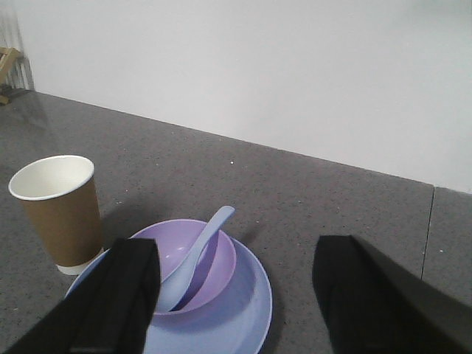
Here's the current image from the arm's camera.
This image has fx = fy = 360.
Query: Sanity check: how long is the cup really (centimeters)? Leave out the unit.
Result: 13.8
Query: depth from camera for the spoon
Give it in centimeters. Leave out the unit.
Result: 43.2
